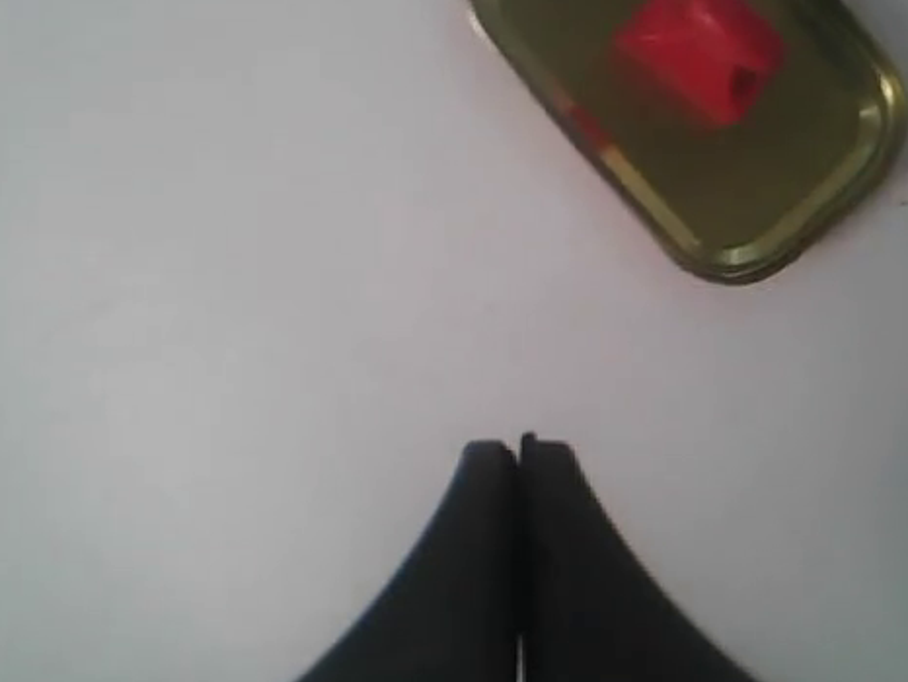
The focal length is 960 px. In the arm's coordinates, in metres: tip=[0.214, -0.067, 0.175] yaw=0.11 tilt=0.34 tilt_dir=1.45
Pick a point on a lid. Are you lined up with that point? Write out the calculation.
Lid: at (819, 174)
Going straight down, the gripper lands at: (462, 349)
Offset right in the image ~ 0.108 m
Offset up in the image ~ 0.054 m
Image right, in the arm's axes = (cos(yaw), sin(yaw)) = (cos(0.11), sin(0.11)) = (0.994, 0.110)
Image up, in the arm's axes = (-sin(yaw), cos(yaw)) = (-0.110, 0.994)
Move = offset right * image right + offset up * image up = 0.108 * (0.994, 0.110) + 0.054 * (-0.110, 0.994) = (0.101, 0.066) m
Goal = tip + move = (0.214, -0.067) + (0.101, 0.066) = (0.315, -0.001) m
Length of the move = sqrt(0.101**2 + 0.066**2) = 0.121 m
Lined up (within 0.02 m)? 0.121 >= 0.02, so no
